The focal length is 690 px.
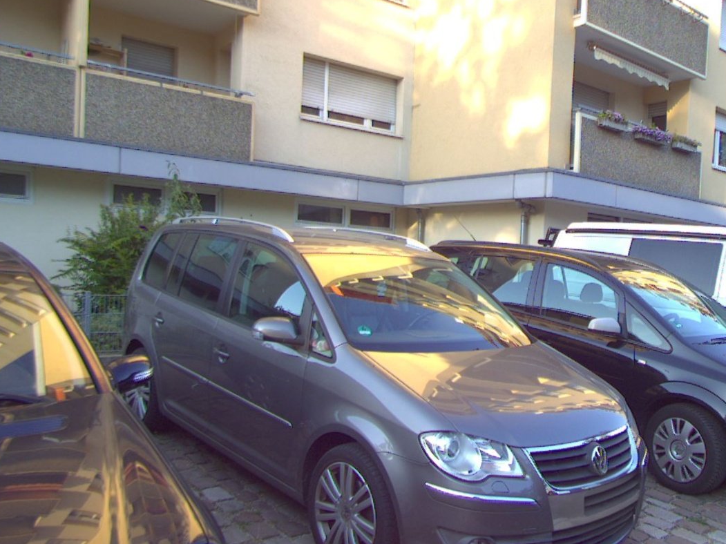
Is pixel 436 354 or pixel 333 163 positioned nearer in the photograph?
pixel 436 354

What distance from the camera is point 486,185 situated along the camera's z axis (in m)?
12.3

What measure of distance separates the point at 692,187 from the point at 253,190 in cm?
927

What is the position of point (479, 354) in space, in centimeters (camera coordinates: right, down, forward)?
(63, 43, 361)

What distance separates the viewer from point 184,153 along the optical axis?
11931 mm

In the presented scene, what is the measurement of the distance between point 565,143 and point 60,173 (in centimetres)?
857

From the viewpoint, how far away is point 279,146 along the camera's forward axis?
13569 millimetres

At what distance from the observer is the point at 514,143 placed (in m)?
12.7

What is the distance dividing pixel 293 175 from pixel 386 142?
2737mm

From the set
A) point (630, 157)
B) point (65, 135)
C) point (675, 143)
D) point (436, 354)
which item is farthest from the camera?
point (675, 143)

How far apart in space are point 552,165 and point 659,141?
12.5ft

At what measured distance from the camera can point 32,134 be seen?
1077cm

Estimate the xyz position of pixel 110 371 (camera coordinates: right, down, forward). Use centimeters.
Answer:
(-97, 37, 278)

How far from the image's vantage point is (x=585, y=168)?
12.1m

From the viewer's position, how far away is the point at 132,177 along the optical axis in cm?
1232

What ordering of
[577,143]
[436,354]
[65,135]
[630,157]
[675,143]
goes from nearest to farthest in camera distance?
[436,354]
[65,135]
[577,143]
[630,157]
[675,143]

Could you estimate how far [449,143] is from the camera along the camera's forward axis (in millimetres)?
14169

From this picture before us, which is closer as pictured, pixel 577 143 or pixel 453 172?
pixel 577 143

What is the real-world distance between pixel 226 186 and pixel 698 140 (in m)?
9.71

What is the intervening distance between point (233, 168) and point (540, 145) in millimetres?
5476

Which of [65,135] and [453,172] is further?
[453,172]

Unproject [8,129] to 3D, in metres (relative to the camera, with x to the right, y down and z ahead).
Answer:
(-5.09, -1.99, 10.60)

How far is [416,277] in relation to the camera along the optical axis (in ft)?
14.3
